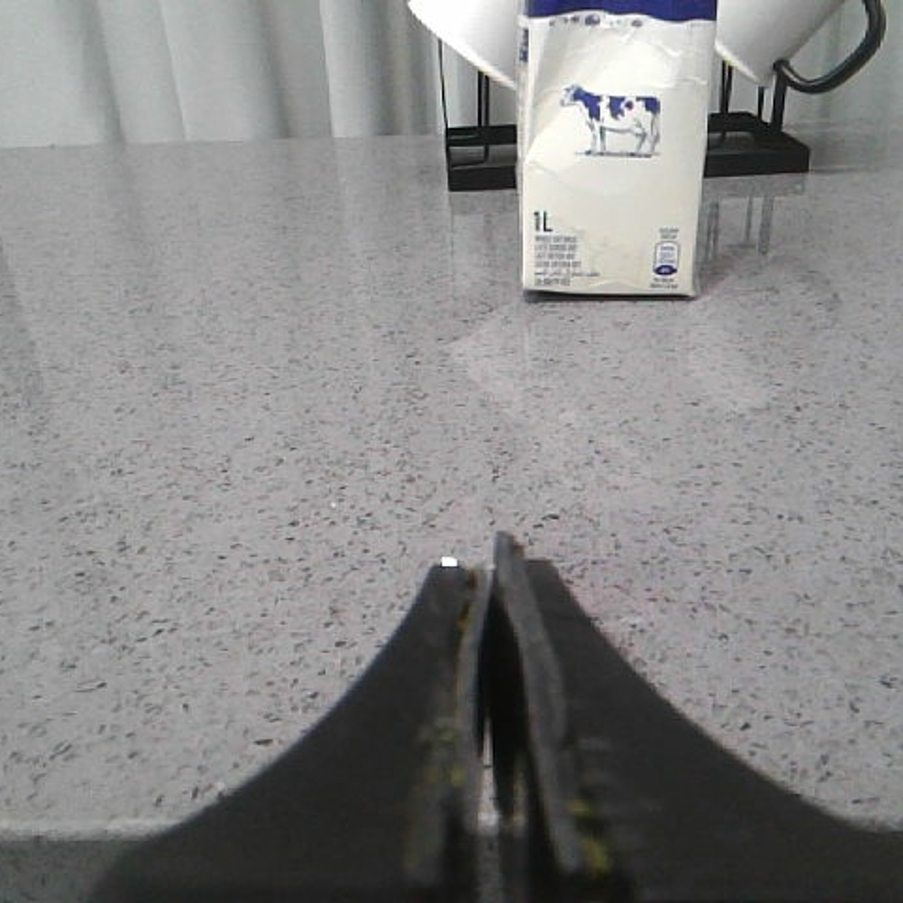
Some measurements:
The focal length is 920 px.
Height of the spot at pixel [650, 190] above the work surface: 1.9 inches.
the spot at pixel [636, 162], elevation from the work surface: 2.3 inches.
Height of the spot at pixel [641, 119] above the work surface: 3.0 inches.
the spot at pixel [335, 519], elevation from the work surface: 0.0 inches.
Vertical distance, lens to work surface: 5.7 inches.
